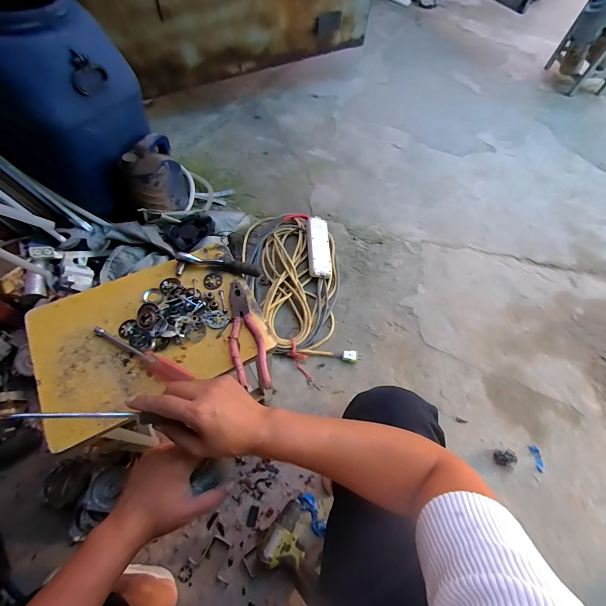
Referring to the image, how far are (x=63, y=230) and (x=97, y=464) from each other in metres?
0.676

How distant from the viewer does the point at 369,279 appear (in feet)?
3.626

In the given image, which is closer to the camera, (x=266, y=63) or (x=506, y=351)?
(x=506, y=351)

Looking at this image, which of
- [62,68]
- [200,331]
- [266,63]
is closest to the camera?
[200,331]

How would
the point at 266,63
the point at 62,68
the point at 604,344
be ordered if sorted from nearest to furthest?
1. the point at 62,68
2. the point at 604,344
3. the point at 266,63

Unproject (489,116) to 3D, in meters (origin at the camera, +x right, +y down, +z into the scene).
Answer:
(0.949, -0.949, 1.586)

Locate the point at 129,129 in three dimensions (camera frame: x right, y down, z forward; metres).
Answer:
(-0.480, -0.480, 0.859)

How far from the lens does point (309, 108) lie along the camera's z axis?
5.136ft

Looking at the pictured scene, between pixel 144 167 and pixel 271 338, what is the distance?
0.734 metres

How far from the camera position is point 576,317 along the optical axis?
1051 millimetres

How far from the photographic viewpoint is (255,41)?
1.260 metres

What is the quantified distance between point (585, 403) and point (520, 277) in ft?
1.429

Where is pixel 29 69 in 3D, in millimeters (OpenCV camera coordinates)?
(-546, -466, 622)

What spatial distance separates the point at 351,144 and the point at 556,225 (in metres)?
0.962

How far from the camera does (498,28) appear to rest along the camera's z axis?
76.44 inches

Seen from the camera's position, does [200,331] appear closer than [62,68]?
Yes

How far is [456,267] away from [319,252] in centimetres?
50.5

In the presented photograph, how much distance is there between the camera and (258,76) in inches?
55.93

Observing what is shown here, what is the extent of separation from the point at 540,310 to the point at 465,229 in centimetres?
39.4

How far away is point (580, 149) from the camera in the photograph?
153.6 cm

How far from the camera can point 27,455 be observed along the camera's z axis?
2.450 ft

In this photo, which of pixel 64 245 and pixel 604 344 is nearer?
pixel 64 245

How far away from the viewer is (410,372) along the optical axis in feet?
3.162
